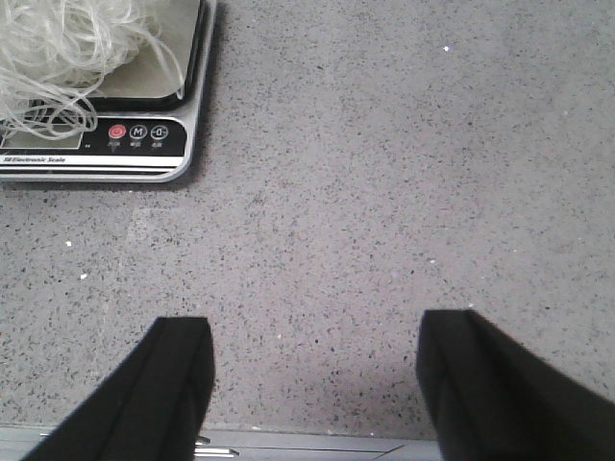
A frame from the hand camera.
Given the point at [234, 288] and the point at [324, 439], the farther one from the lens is the point at [234, 288].
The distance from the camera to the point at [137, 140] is 32.6 centimeters.
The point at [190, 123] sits 33.4 centimeters from the camera.
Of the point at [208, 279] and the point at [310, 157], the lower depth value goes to the point at [208, 279].
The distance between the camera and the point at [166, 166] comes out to 31.6 centimeters.
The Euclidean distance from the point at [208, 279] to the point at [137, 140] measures 10.9 centimeters.
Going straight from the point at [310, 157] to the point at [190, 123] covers 8.8 centimeters.
